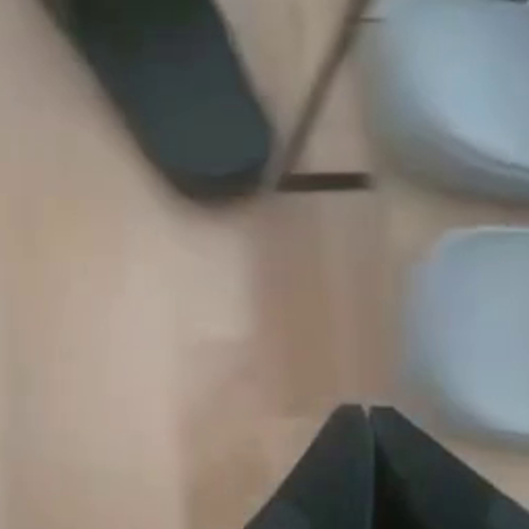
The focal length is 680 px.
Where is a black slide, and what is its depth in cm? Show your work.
Position in the image: (136, 13)
Edges: (111, 93), (221, 20)
Size in pixels = sqrt((221 - 111)**2 + (93 - 20)**2) = 132 px
Real size ~ 7.9 cm
Distance from the camera = focal length * real size / size in pixels = 680 * 7.9 / 132 = 40.7 cm
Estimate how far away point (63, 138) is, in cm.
39.1
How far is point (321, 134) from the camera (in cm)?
43.6
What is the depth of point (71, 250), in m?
0.377
